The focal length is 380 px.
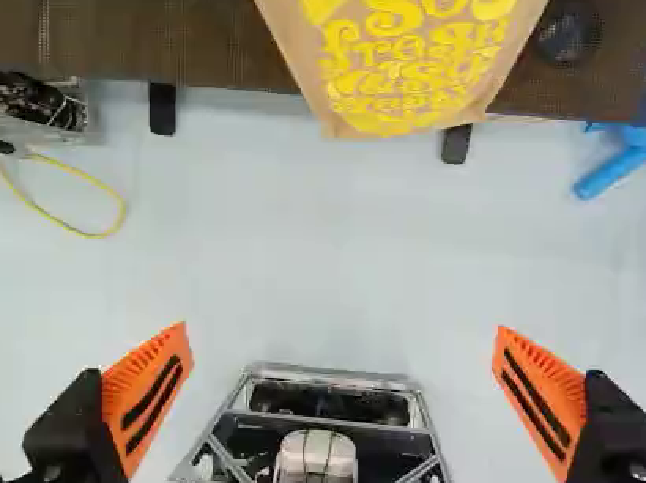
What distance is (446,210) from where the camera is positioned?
3.816 ft

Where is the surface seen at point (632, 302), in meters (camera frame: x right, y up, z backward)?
(0.984, -0.194, -1.132)

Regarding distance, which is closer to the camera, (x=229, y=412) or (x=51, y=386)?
(x=229, y=412)

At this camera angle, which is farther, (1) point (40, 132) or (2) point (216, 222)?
(2) point (216, 222)

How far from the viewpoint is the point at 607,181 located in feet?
3.457

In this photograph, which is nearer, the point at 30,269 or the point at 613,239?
the point at 613,239

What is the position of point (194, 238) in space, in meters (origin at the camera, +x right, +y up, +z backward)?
(-0.405, 0.010, -1.225)

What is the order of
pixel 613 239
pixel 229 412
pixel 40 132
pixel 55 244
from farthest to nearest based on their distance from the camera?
pixel 55 244 → pixel 613 239 → pixel 40 132 → pixel 229 412

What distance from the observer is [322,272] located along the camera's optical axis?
1.211 meters

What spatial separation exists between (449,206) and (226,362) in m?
0.887

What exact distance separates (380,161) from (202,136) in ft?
1.814

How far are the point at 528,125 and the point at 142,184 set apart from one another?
1203 millimetres

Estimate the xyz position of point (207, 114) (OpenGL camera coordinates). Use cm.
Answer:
(-35.1, 38.9, -118.6)

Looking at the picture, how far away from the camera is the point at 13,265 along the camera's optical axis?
1271 millimetres

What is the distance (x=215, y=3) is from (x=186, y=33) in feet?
0.179

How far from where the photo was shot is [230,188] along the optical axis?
120.3 cm

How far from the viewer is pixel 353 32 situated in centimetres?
31.0

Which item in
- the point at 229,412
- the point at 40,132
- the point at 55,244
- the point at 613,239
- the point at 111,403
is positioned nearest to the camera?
the point at 111,403

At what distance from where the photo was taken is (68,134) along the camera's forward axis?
1054 mm

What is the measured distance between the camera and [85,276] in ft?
4.130

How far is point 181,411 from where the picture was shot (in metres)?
1.285

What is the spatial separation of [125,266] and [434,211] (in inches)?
39.44

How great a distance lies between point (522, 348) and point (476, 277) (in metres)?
1.106
